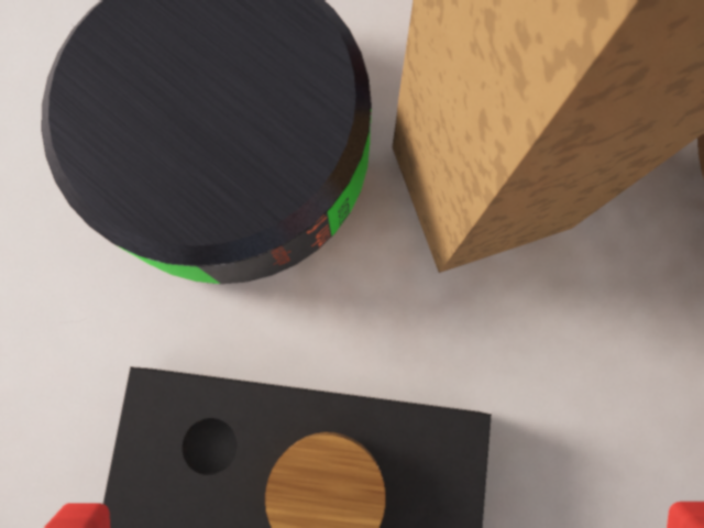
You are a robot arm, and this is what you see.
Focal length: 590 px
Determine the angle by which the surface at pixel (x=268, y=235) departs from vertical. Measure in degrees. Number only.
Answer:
45
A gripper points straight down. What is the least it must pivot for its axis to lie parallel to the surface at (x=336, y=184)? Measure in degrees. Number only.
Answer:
45
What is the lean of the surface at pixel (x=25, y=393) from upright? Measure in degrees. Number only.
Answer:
90
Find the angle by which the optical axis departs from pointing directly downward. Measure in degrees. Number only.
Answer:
11
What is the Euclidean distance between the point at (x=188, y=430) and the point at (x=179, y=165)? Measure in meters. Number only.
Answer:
0.07
